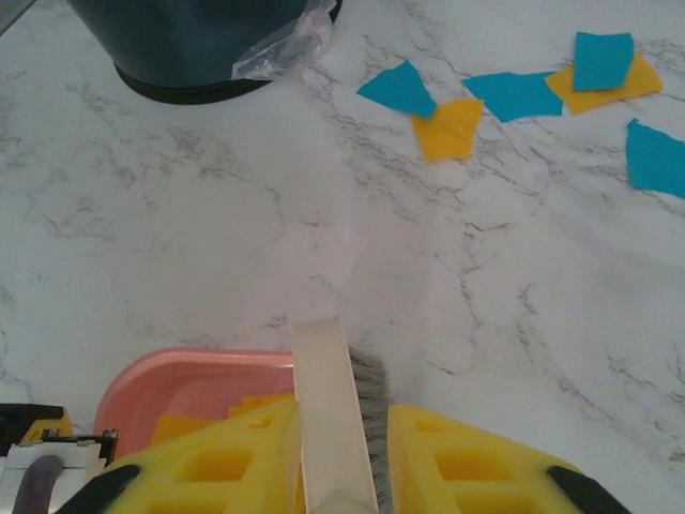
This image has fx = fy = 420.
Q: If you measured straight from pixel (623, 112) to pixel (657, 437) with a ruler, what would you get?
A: 8.0 inches.
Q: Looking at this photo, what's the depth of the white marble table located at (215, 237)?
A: 11.9 inches.
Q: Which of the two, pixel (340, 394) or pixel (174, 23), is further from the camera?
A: Pixel (174, 23).
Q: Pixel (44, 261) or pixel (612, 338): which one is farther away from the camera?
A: Pixel (44, 261).
